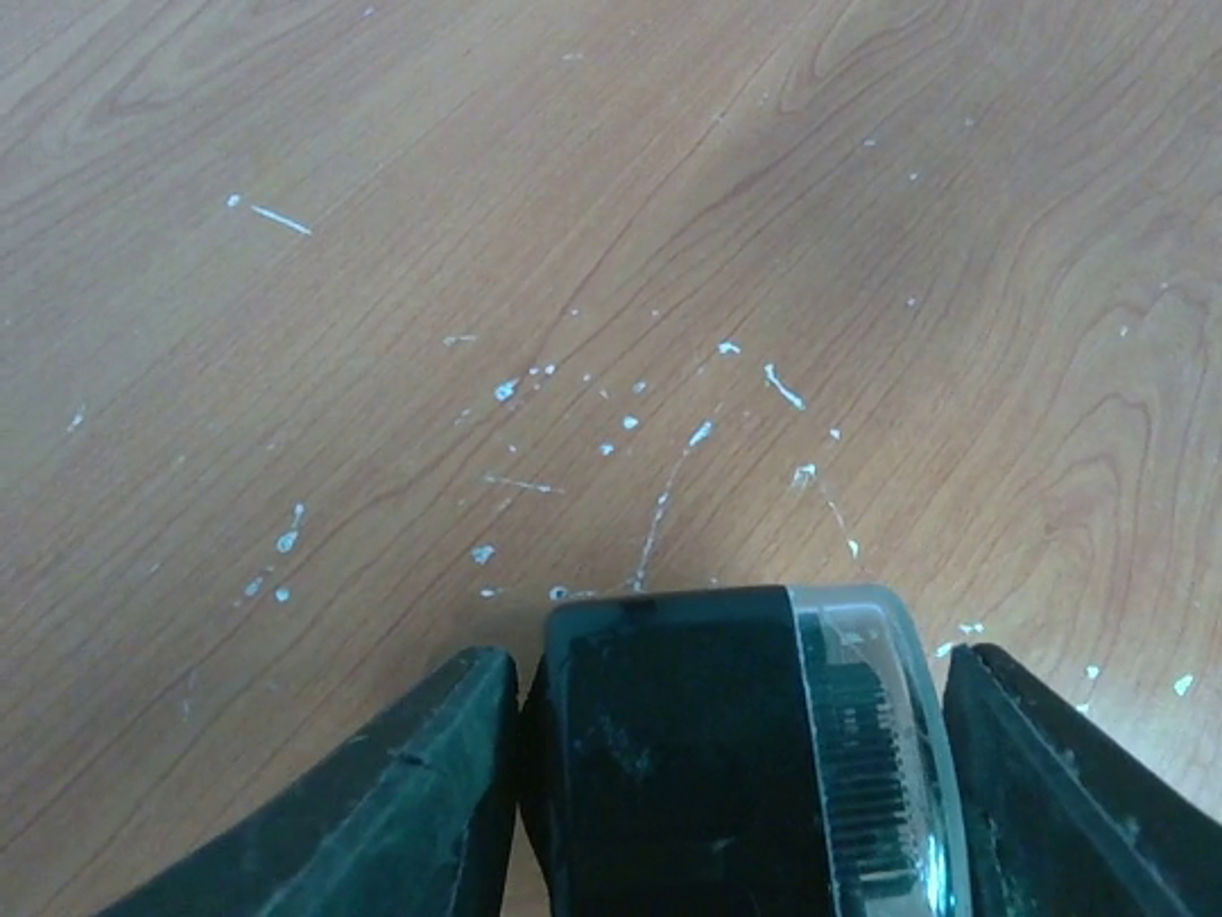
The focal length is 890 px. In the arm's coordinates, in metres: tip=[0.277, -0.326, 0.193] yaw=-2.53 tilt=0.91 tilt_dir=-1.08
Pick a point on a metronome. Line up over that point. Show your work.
Metronome: pixel (677, 757)
Where the gripper would land: (729, 700)
Offset right in the image ≈ -0.007 m
Offset up in the image ≈ -0.006 m
Image right, in the arm's axes = (cos(yaw), sin(yaw)) = (cos(-2.53), sin(-2.53)) = (-0.819, -0.574)
Image up, in the arm's axes = (-sin(yaw), cos(yaw)) = (0.574, -0.819)
Move = offset right * image right + offset up * image up = -0.007 * (-0.819, -0.574) + (-0.006) * (0.574, -0.819) = (0.002, 0.009) m
Goal = tip + move = (0.277, -0.326) + (0.002, 0.009) = (0.279, -0.317) m
Length of the move = sqrt(0.002^2 + 0.009^2) = 0.009 m
Already lined up (within 0.02 m)? 0.009 < 0.02, so yes
